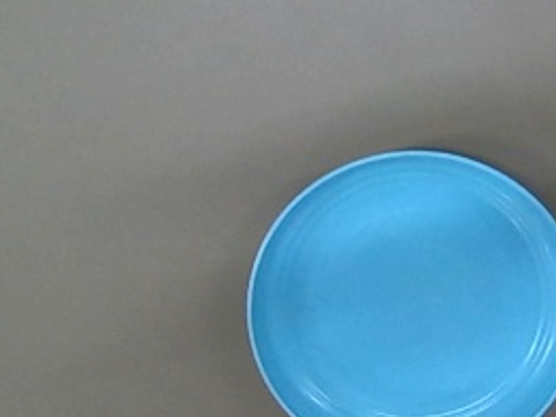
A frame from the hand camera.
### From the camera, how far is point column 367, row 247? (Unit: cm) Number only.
50

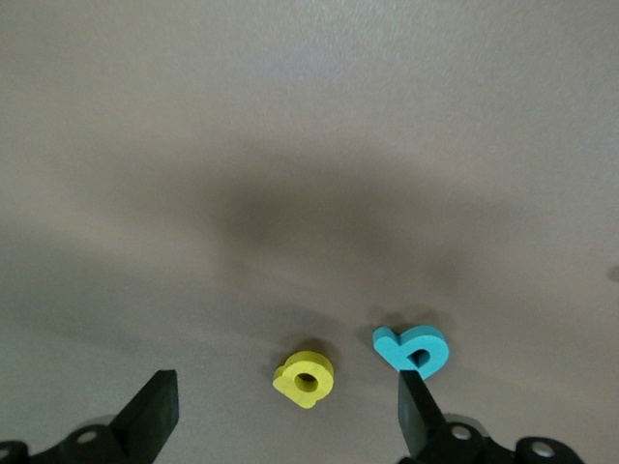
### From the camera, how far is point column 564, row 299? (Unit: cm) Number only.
16

